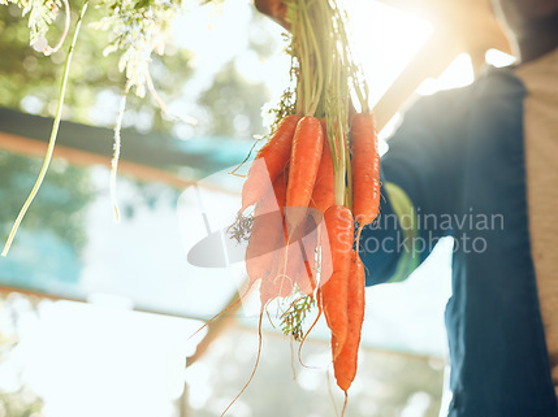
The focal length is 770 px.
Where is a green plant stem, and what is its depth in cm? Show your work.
Location: (117, 151)
Opposite edges: (116, 222), (126, 82)
Size in the image = √((126 - 116)² + (222 - 82)²) = 140 px
Real size ≈ 13.7 cm
Distance = focal length × real size / size in the image = 770 × 13.7 / 140 = 75.3 cm
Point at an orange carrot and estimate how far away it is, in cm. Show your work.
Location: (338, 273)
Opposite edges: (334, 359), (340, 205)
Size in the image = √((340 - 334)² + (359 - 205)²) = 154 px
Real size ≈ 15.1 cm
Distance = focal length × real size / size in the image = 770 × 15.1 / 154 = 75.5 cm
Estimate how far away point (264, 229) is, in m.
0.734
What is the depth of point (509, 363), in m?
0.997
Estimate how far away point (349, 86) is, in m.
0.813
